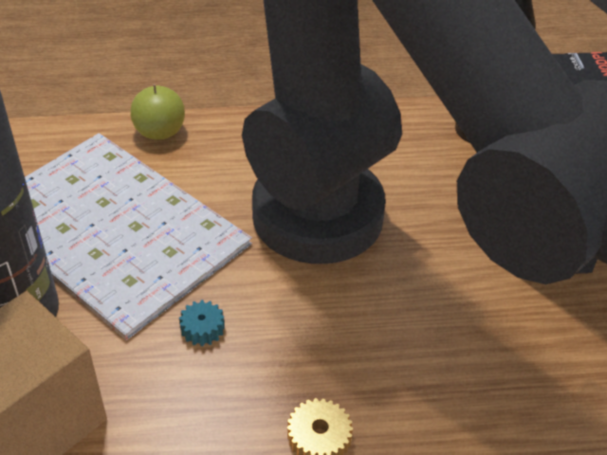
Of the two, the book at (125, 234) and the gear at (320, 420), which one is farther back? The book
If I'm looking through this camera, how far away is the spot at (89, 243)? Roughly 81.9 cm
Checking: how far is the gear at (320, 420) from the book at (125, 234)? Roughly 27.8 cm
